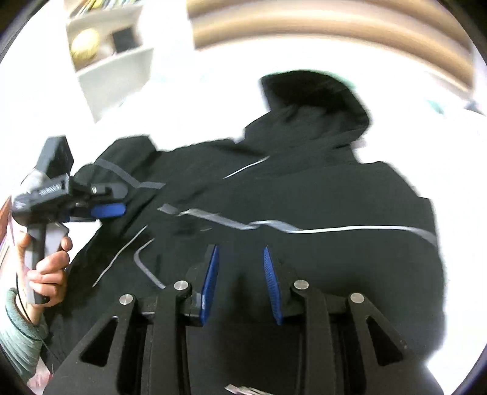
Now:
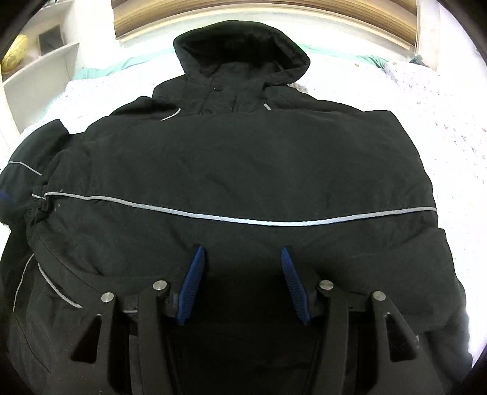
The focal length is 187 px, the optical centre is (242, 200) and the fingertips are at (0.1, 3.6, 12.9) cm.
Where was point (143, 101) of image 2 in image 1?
[229, 143]
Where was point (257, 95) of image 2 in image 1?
[325, 151]
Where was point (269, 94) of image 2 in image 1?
[334, 150]
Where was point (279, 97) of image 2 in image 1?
[343, 154]
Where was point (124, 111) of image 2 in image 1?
[211, 145]
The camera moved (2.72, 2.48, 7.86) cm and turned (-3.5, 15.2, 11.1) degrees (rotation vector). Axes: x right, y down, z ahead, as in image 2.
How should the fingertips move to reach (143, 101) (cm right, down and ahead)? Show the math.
Same point in image 1: (229, 143)
Lens distortion: too large to triangulate
Estimated depth ~ 20.8 cm
Right of the camera ~ -13.9 cm
Down from the camera ~ -13.8 cm
Offset = (right, down, depth) - fingertips = (-13.9, -13.8, 20.8) - (0.1, 3.6, 12.9) = (-14.0, -17.4, 7.9) cm
Is that point where the fingertips would close? no
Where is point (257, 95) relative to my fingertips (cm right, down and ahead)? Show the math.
Same point in image 1: (325, 151)
Lens distortion: too large to triangulate
Estimated depth ~ 23.2 cm
Right of the camera ~ 2.1 cm
Down from the camera ~ -14.7 cm
Offset = (right, down, depth) - fingertips = (2.1, -14.7, 23.2) - (0.1, 3.6, 12.9) = (2.0, -18.3, 10.3) cm
Is that point where the fingertips would close? no
